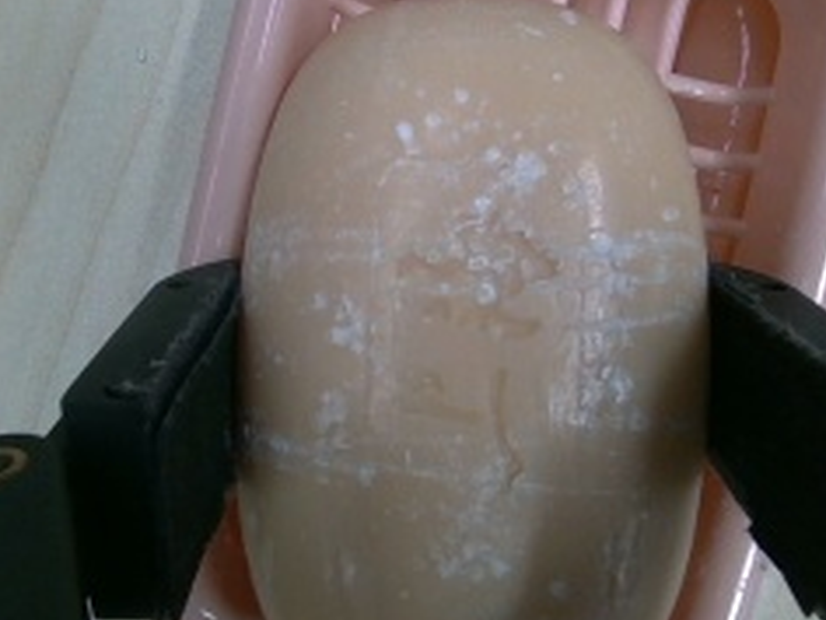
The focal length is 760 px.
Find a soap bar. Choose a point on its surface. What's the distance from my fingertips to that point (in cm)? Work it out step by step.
Where the fingertips would meet: at (464, 317), depth ≈ 11.4 cm
Soap bar: at (474, 341), depth ≈ 7.5 cm
Forward = object depth - fingertip depth = 7.5 - 11.4 = -3.9 cm
Right of the fingertips ≈ -0.2 cm
Down from the fingertips ≈ 0.0 cm
Straight-line distance = √(forward² + right² + down²) = √((-3.9)² + (-0.2)² + 0.0²) = 3.9 cm
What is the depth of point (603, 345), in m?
0.076
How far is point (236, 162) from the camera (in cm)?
9.5
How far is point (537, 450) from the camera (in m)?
0.074
